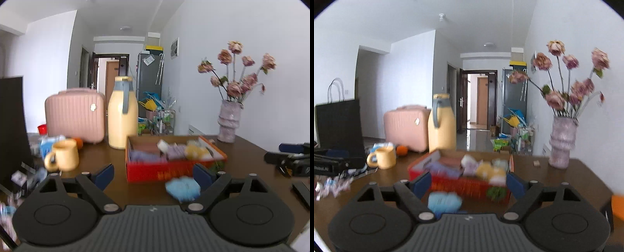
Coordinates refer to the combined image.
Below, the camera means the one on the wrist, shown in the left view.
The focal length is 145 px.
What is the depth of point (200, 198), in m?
0.065
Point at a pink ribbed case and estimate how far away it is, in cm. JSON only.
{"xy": [75, 114], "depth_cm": 58.4}
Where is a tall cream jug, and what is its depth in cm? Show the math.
Pixel: (122, 114)
Edge pixels: (123, 76), (123, 149)
Span in the image = 149 - 76 = 73 px
Real span ~ 31.8 cm
Depth = focal length * real span / span in the image = 145 * 31.8 / 73 = 63.2 cm
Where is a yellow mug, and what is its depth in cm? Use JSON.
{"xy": [65, 155], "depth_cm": 40.6}
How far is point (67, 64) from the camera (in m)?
2.228
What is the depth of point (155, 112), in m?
2.632
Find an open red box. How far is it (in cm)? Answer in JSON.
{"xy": [147, 171], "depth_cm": 39.6}
